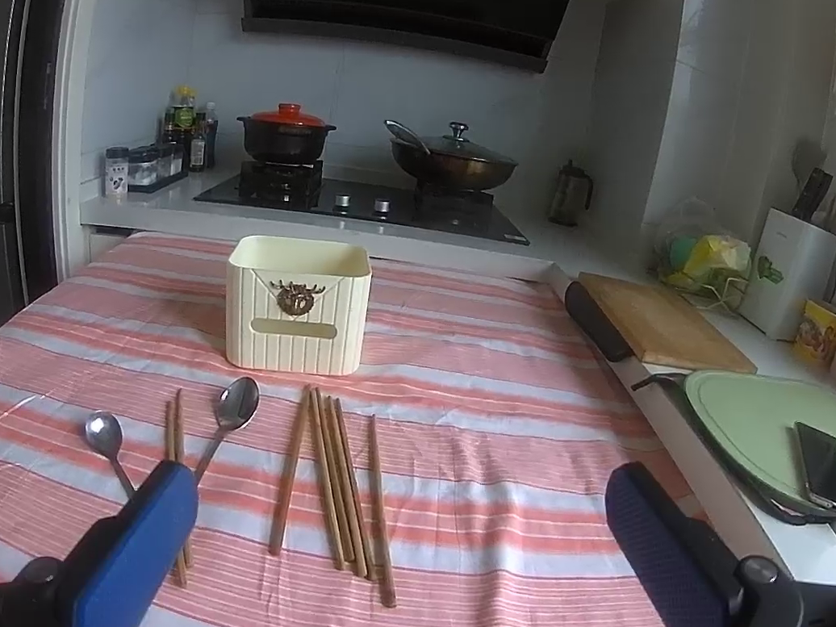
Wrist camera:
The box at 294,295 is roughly 15.4 centimeters across.
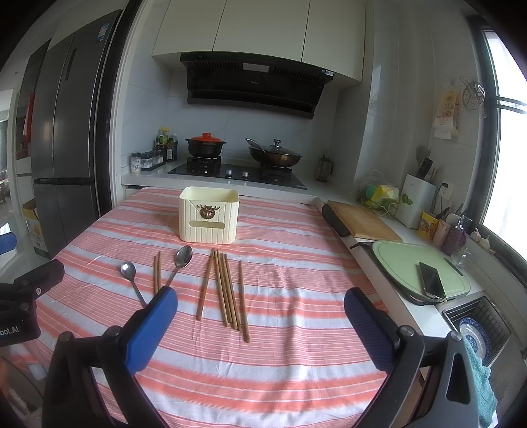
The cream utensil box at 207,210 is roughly 15.6 centimeters across.
